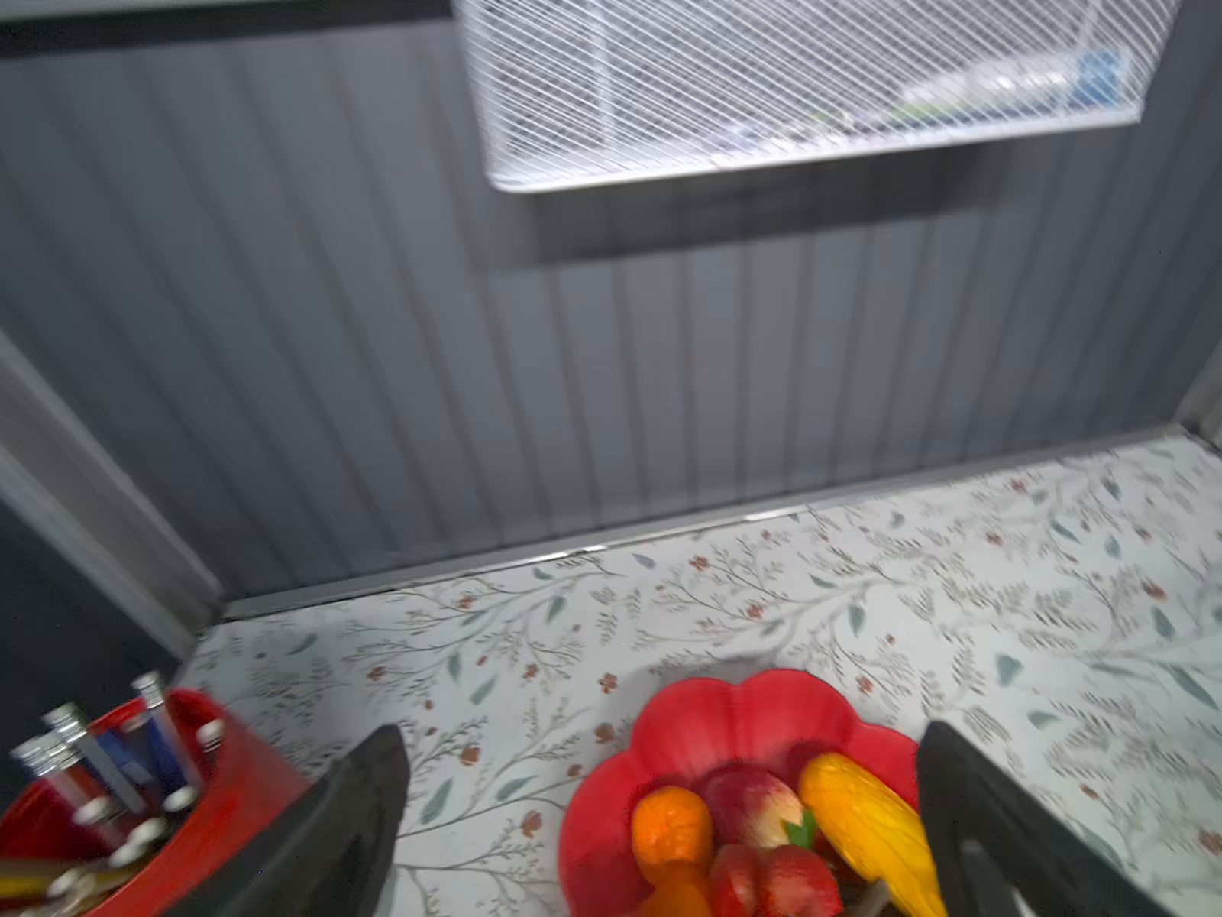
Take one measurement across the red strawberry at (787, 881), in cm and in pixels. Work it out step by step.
Real span ≈ 3.4 cm
Opposite edges: (761, 881), (834, 881)
Span in the image = 834 - 761 = 73 px
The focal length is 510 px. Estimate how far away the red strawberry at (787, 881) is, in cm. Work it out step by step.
Depth = focal length * real span / span in the image = 510 * 3.4 / 73 = 23.8 cm
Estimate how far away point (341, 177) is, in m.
0.369
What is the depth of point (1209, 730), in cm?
37.4
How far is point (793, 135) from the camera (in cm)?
29.5
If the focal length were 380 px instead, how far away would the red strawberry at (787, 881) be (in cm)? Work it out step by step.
Depth = focal length * real span / span in the image = 380 * 3.4 / 73 = 17.7 cm
